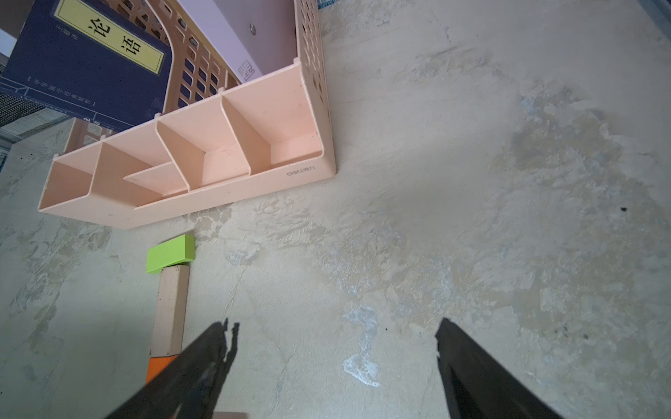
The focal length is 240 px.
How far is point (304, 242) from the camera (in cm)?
25.8
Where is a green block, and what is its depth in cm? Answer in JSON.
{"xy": [170, 252], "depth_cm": 29.2}
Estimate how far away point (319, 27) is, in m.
0.35
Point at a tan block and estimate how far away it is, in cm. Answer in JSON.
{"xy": [170, 311], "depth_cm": 26.6}
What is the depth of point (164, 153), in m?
0.29
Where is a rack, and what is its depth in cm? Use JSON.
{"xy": [203, 189], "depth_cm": 26.3}
